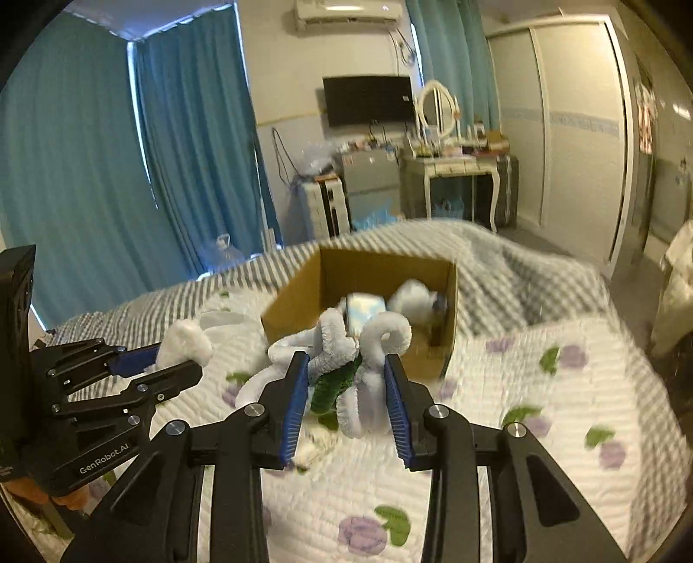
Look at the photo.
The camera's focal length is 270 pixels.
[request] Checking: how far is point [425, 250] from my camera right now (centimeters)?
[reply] 57.2 centimeters
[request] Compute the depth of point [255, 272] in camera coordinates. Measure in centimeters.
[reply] 57.4 centimeters
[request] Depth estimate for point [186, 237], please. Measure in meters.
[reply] 1.945 meters
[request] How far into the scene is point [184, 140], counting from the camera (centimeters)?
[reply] 157.6 centimeters
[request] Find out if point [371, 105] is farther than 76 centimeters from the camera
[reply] Yes
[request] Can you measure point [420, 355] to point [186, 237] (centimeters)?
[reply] 227.1 centimeters
